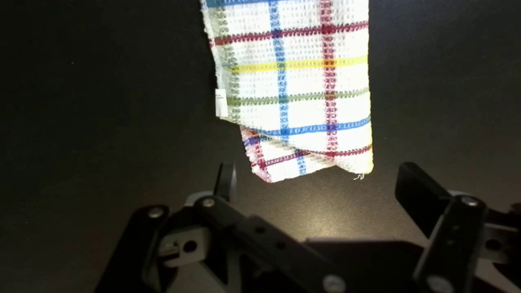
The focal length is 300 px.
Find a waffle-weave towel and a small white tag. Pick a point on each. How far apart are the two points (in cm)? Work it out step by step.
Waffle-weave towel: at (288, 44), depth ≈ 25.4 cm
Small white tag: at (221, 105), depth ≈ 25.7 cm
Gap across the image ≈ 7.7 cm
Depth gap = 25.7 - 25.4 = 0.3 cm
Straight-line distance = sqrt(gap across the image^2 + depth gap^2) = sqrt(7.7^2 + 0.3^2) = 7.7 cm
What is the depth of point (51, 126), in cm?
26.7
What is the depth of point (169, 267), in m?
0.112
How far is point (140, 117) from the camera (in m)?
0.275
